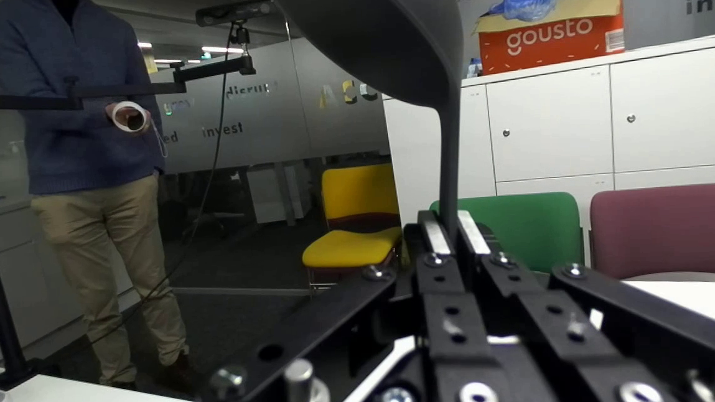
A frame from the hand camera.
real distance the dark ladle @ (396, 30) to point (27, 61) (meters): 1.71
measured distance point (169, 256) to point (129, 196) (meters): 2.31
Euclidean distance point (445, 262) to point (181, 257) (meters): 4.06
3D distance between point (79, 193) and point (656, 215) (meters): 1.95
the dark ladle @ (396, 30) depth from viewpoint (meters): 0.14
